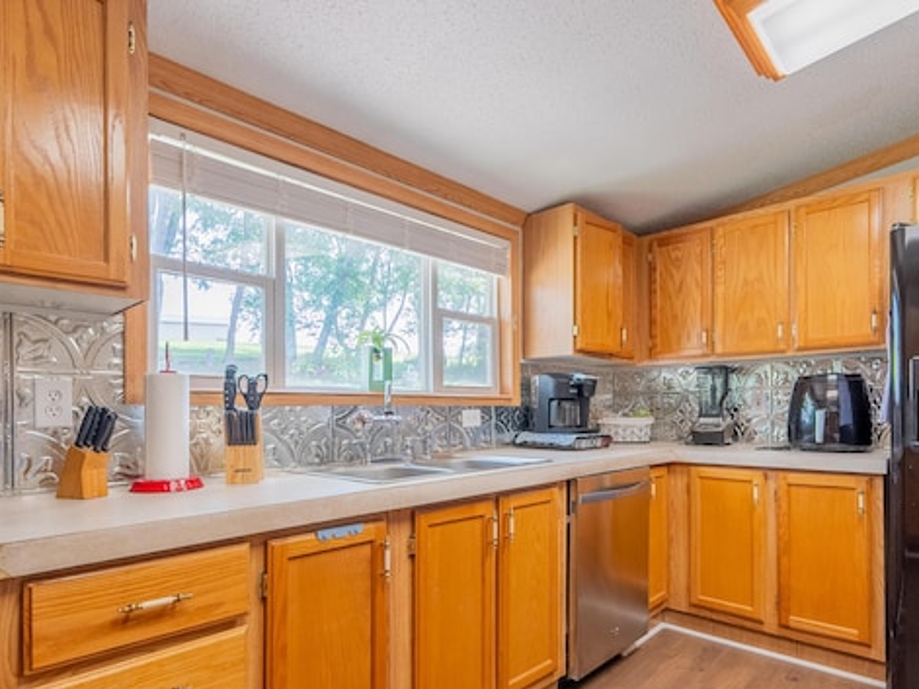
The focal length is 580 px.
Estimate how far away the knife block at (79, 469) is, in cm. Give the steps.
Opposite edges: (83, 447), (83, 499)
Physical span across the line of sight ≈ 12.6 cm
Span in the image = 499 - 447 = 52 px
Distance = focal length * physical span / span in the image = 580 * 12.6 / 52 = 140.5 cm
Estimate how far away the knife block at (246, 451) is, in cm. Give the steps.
Opposite edges: (244, 410), (243, 484)
Physical span across the line of sight ≈ 21.0 cm
Span in the image = sqrt((244 - 243)^2 + (484 - 410)^2) = 74 px
Distance = focal length * physical span / span in the image = 580 * 21.0 / 74 = 164.6 cm
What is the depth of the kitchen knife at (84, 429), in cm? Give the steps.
Opposite edges: (94, 404), (79, 448)
Physical span across the line of sight ≈ 11.3 cm
Span in the image = sqrt((94 - 79)^2 + (448 - 404)^2) = 46 px
Distance = focal length * physical span / span in the image = 580 * 11.3 / 46 = 142.5 cm
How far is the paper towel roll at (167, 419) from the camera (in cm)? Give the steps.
Opposite edges: (167, 372), (167, 480)
Physical span across the line of sight ≈ 28.6 cm
Span in the image = 480 - 372 = 108 px
Distance = focal length * physical span / span in the image = 580 * 28.6 / 108 = 153.6 cm
